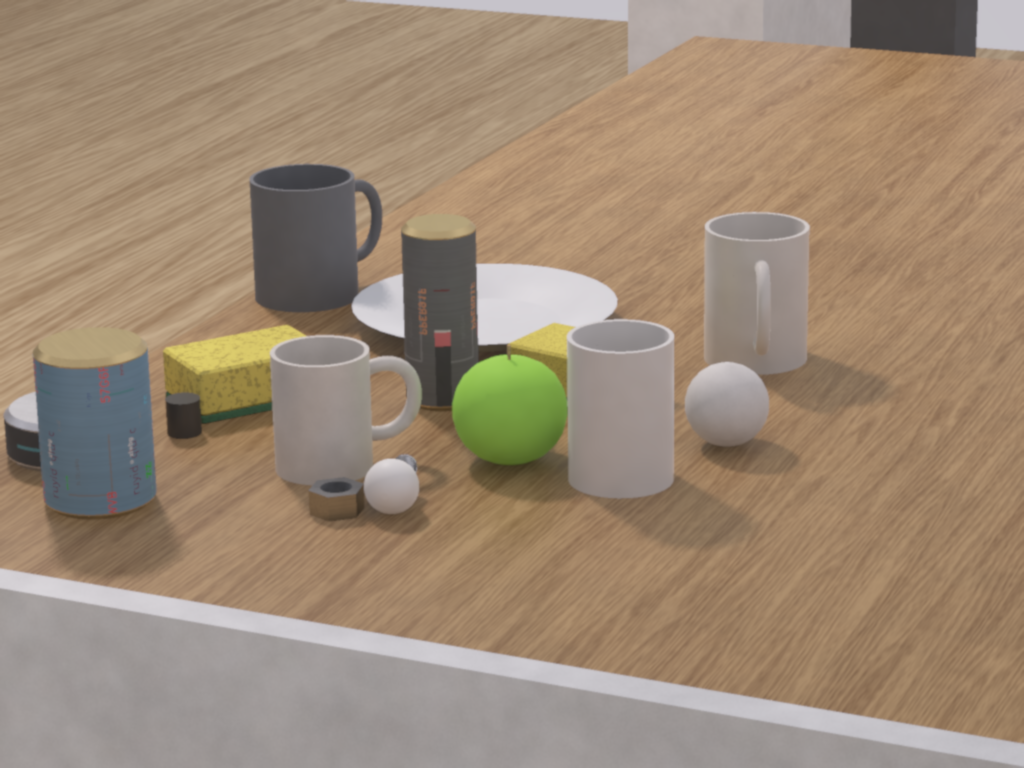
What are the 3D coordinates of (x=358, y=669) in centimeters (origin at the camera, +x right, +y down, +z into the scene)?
(-6.9, 12.8, 126.6)

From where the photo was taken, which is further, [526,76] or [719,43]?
[526,76]

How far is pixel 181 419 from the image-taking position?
1.965 meters

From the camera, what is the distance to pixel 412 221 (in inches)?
78.60

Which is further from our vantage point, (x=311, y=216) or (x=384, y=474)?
(x=311, y=216)

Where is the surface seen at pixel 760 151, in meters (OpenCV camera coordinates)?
(0.238, -0.222, 2.693)

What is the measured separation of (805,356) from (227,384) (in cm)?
43.4

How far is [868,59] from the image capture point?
3057mm

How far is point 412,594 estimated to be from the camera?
5.603 feet

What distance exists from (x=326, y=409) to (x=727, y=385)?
27.3 cm

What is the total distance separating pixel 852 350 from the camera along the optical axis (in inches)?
83.83

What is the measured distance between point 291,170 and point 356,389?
1.490 feet

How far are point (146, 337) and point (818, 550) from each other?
9.572 ft

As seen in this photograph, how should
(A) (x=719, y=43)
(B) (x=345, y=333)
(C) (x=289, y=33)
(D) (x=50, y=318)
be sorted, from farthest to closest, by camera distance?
(C) (x=289, y=33) > (D) (x=50, y=318) > (A) (x=719, y=43) > (B) (x=345, y=333)

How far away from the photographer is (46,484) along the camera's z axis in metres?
1.837

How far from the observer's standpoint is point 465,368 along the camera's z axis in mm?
2008

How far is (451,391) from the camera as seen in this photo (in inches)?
79.03
